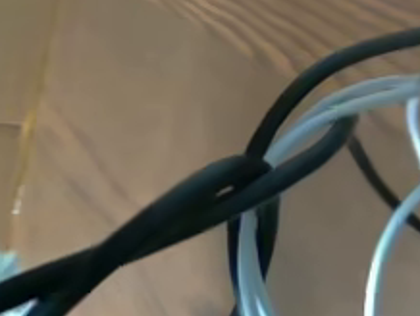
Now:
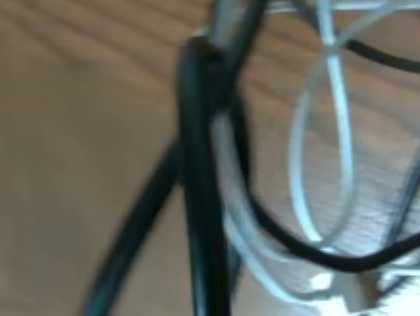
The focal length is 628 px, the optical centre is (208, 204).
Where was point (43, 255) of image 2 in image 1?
[292, 294]
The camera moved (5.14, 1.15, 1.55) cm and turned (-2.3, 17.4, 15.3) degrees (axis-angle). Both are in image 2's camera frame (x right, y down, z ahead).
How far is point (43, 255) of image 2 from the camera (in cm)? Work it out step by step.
Match in image 1: (292, 294)
Lens distortion: small
With the camera's turn undone = (292, 294) rotated by (2.3, -17.4, -15.3) degrees = (120, 269)
Parallax in x = 120 - 43 = 77 px
Pixels from centre = 120 - 208 = -88 px
Depth = (focal length * move right - pixels from centre * move ahead) / parallax = (628 * 5.14 - (-88) * 1.55) / 77 = (3227.92 - (-136.4)) / 77 = 3364.32 / 77 = 43.7 cm
